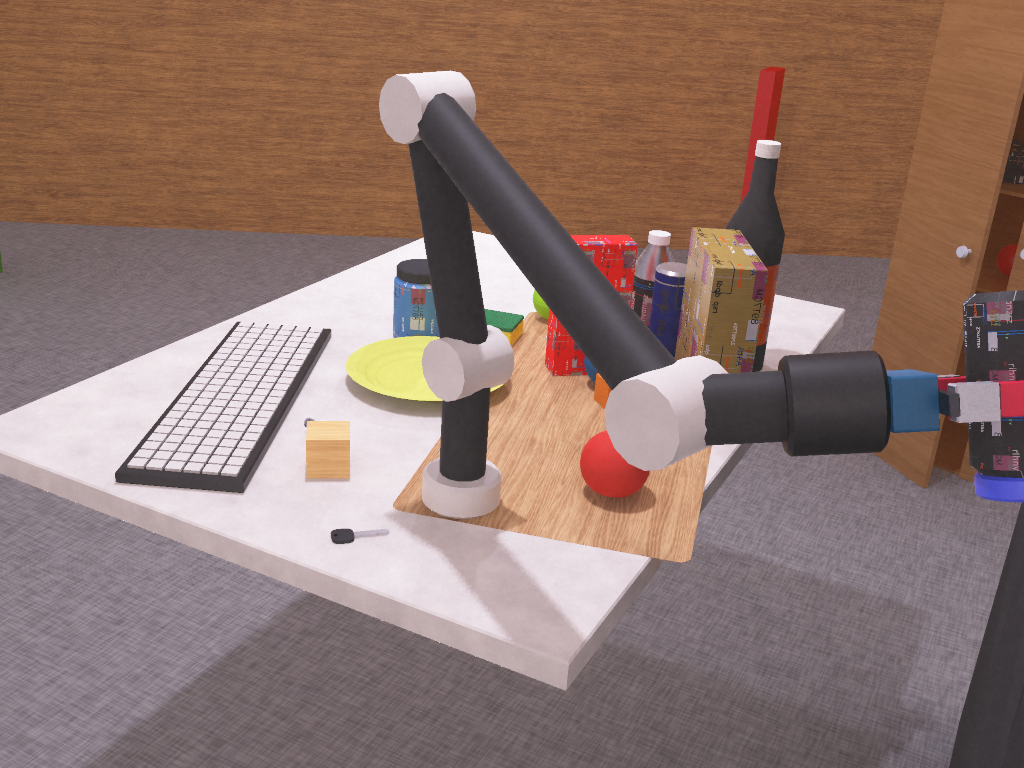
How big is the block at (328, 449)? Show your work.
Physical size ≈ 5.9 cm
Endpoints: (328, 421), (328, 477)
Size in pixels = 477 − 421 = 56 px
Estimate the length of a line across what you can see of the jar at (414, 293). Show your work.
Physical size ≈ 10.1 cm
Endpoints: (414, 259), (416, 335)
Size in pixels = √((416 − 414)² + (335 − 259)²) = 76 px
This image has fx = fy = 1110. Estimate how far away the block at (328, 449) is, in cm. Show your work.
Depth = focal length × physical size / size in pixels = 1110 × 5.9 / 56 = 116.9 cm
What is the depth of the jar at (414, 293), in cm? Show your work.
Depth = focal length × physical size / size in pixels = 1110 × 10.1 / 76 = 147.5 cm
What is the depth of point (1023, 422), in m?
0.669
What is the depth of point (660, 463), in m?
0.699
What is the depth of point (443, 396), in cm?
105.6
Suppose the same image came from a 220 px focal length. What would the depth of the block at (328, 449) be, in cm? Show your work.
Depth = focal length × physical size / size in pixels = 220 × 5.9 / 56 = 23.2 cm
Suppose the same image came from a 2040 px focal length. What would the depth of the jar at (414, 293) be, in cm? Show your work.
Depth = focal length × physical size / size in pixels = 2040 × 10.1 / 76 = 271.1 cm
